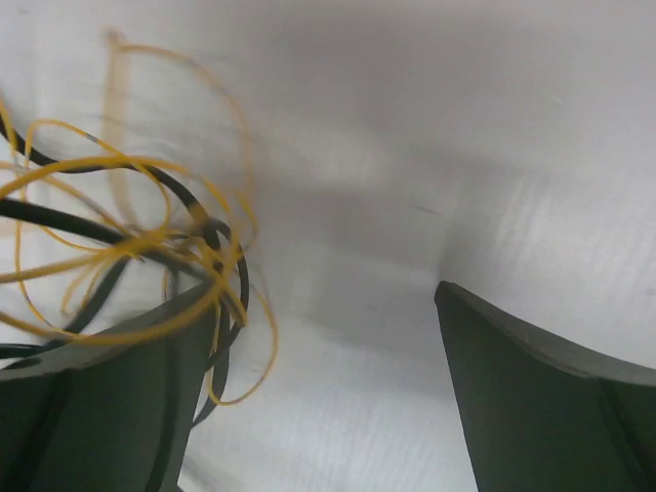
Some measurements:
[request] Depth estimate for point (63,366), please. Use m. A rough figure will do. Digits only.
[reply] 0.07
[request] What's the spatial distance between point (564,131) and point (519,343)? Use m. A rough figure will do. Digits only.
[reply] 0.08
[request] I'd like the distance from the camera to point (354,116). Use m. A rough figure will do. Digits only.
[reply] 0.14
